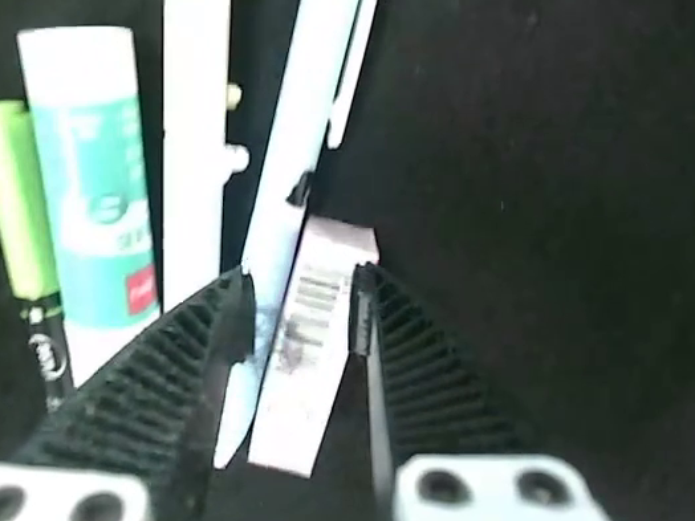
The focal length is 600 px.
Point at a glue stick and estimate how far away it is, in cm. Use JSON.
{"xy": [98, 191], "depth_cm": 12.0}
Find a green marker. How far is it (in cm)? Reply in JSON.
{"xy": [12, 191], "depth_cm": 12.7}
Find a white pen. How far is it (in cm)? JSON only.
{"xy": [317, 72], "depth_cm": 11.8}
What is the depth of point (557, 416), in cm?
15.5
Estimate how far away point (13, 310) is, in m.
0.150
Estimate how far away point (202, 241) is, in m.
0.127
